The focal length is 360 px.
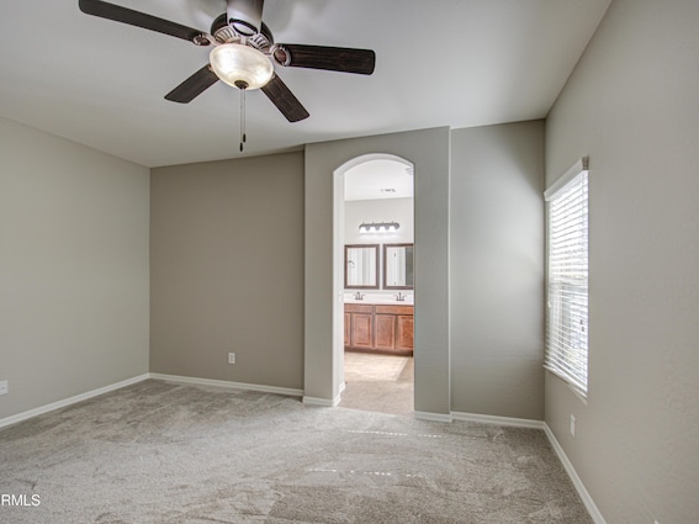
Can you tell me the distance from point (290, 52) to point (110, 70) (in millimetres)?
1514

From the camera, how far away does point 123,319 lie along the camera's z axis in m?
4.24

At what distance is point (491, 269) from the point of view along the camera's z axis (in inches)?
126

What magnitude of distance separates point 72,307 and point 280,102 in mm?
3199

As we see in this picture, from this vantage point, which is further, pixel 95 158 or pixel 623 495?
pixel 95 158

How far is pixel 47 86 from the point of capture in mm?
2576

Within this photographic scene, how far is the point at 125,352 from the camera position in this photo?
13.9ft

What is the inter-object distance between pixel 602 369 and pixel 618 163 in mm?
1039

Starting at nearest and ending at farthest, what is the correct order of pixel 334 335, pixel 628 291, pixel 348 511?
pixel 628 291 → pixel 348 511 → pixel 334 335

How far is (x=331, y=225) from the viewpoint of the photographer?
12.0ft

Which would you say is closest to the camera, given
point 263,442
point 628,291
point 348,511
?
point 628,291

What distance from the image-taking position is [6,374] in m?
3.10

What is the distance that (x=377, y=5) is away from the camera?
70.1 inches

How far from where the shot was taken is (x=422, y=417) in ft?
10.7

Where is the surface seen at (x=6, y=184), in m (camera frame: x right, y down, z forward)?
(-3.01, -0.68, 3.13)

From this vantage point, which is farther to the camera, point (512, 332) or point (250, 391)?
point (250, 391)

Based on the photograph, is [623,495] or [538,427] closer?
[623,495]

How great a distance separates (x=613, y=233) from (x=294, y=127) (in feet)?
8.57

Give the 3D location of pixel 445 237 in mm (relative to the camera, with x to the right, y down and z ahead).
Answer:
(865, -222, 3231)

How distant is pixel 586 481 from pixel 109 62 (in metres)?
3.87

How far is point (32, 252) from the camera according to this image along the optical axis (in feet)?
10.9

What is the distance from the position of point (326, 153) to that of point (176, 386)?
10.4 ft

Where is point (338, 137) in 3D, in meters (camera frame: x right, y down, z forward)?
(-0.11, -1.23, 3.54)
